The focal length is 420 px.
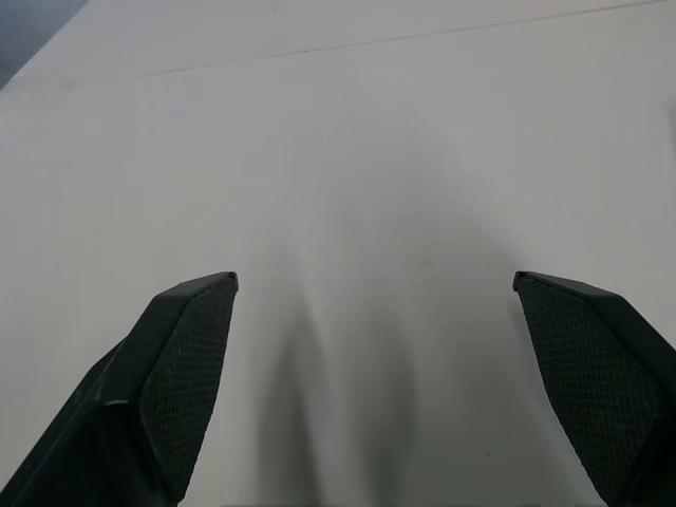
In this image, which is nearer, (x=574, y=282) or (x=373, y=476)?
(x=574, y=282)

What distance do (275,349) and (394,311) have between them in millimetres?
40

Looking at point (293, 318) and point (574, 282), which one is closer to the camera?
point (574, 282)

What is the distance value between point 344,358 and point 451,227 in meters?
0.06

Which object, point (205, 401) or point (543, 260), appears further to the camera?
point (543, 260)

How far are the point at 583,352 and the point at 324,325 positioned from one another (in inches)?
3.18

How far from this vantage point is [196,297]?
0.08 m

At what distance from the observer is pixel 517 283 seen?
100 millimetres

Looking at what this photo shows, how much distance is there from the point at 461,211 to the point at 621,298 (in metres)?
0.09

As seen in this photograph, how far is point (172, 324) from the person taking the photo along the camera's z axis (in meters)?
0.07

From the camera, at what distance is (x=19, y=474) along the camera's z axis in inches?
2.02

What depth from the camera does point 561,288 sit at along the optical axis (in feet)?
0.27

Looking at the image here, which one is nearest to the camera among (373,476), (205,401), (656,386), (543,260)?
(656,386)

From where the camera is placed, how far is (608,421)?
0.07 m

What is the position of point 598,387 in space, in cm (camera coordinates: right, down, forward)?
(4.4, 2.2, 6.9)

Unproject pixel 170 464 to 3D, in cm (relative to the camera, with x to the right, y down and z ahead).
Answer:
(-2.6, 3.3, 6.5)

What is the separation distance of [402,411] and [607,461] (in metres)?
0.06

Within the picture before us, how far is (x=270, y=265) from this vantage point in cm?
15.8

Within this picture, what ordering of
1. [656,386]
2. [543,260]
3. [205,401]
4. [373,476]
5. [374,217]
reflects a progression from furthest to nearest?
[374,217] > [543,260] > [373,476] > [205,401] > [656,386]

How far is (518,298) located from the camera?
12.9 cm

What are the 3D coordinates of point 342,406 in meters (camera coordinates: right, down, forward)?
(0.002, 0.044, 0.121)

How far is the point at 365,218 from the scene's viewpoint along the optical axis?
6.61 inches
